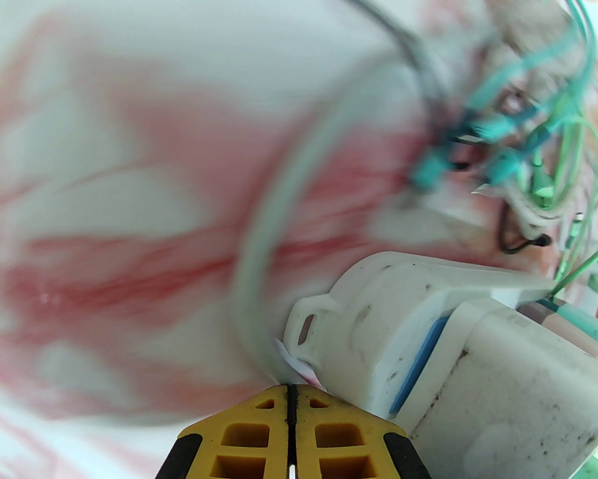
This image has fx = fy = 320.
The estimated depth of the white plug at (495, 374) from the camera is 0.06 m.
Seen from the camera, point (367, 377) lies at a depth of 0.07 m.
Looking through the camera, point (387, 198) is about 0.09 m away.
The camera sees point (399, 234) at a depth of 0.10 m.
